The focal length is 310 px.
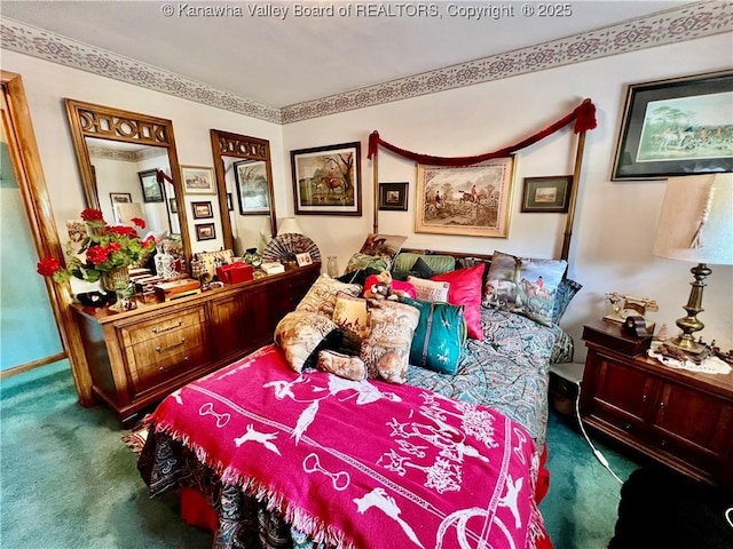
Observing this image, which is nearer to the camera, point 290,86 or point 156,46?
point 156,46

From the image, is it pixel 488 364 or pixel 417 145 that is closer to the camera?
pixel 488 364

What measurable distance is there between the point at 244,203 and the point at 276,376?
2296 millimetres

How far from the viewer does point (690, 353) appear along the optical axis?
1.61 m

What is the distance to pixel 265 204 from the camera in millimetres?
3426

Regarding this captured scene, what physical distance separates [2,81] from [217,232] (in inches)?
59.9

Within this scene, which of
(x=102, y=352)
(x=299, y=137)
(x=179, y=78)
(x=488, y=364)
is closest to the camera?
(x=488, y=364)

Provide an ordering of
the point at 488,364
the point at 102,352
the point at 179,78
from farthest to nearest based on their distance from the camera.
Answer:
the point at 179,78 > the point at 102,352 > the point at 488,364

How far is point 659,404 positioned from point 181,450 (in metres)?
2.33

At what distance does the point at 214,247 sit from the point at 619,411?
329cm

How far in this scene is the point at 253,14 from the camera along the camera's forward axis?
1.72m

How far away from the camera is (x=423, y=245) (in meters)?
2.89

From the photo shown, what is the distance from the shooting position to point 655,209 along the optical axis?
6.25 feet

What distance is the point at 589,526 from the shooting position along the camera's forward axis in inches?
55.9

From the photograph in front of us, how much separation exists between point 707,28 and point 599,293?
1.56m

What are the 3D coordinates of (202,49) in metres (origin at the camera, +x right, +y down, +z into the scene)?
(-1.11, -1.52, 2.09)

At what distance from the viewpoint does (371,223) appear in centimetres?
316

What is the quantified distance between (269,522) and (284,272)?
2241 mm

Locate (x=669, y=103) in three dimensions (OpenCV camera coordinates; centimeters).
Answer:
(176, -100, 179)

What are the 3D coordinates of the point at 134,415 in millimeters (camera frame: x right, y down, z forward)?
(-1557, 949, 2068)

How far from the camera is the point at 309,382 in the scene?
1.42 m

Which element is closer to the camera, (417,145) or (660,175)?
(660,175)

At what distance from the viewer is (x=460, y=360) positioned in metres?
1.70
